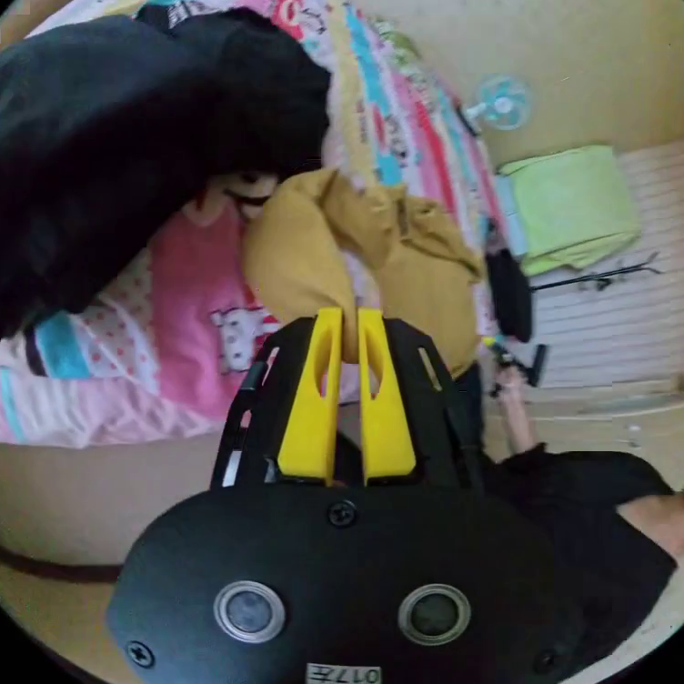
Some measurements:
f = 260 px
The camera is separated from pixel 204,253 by twenty-eight centimetres.
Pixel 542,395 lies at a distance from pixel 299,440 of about two hundred ninety-seven centimetres.
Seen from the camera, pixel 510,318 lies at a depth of eighty-eight centimetres.
